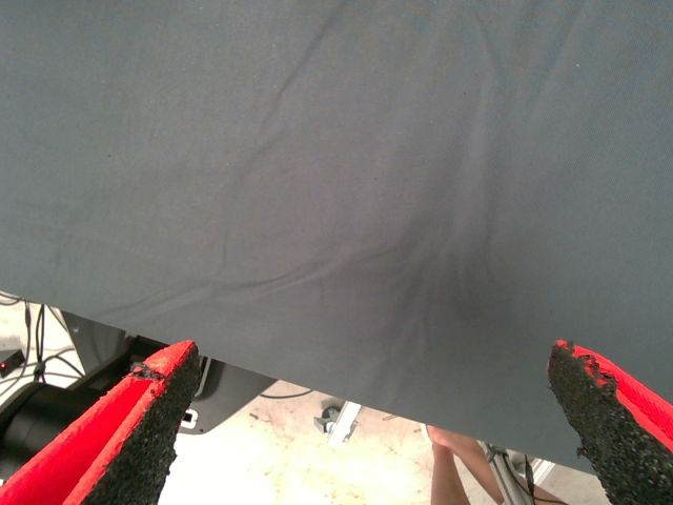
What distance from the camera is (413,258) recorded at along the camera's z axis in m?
0.298

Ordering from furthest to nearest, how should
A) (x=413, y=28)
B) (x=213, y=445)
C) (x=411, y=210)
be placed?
(x=213, y=445), (x=411, y=210), (x=413, y=28)

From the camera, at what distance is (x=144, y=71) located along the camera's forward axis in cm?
25.8

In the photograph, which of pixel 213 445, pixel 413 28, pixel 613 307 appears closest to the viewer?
pixel 413 28

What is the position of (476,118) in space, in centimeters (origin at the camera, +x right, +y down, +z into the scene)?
(8.9, -8.5, 26.8)

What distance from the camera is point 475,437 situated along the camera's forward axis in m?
0.349

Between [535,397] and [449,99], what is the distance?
251 mm

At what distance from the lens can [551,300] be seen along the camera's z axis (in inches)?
12.18

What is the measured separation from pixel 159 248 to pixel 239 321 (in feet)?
0.263

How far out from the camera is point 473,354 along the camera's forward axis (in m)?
0.323

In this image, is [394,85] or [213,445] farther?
[213,445]

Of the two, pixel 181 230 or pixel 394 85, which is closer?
pixel 394 85

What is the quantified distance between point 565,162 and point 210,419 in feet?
3.393

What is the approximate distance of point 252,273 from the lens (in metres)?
0.300

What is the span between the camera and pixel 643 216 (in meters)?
0.289

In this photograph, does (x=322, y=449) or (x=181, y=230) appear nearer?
(x=181, y=230)

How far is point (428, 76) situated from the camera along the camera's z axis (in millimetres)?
260

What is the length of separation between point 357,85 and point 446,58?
5.9cm

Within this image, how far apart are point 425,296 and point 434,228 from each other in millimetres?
53

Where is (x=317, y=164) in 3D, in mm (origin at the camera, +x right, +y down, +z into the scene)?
(-18, -56, 277)

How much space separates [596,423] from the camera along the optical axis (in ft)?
0.266

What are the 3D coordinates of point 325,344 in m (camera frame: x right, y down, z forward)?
(-0.014, 0.077, 0.320)

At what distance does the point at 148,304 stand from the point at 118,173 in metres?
0.100
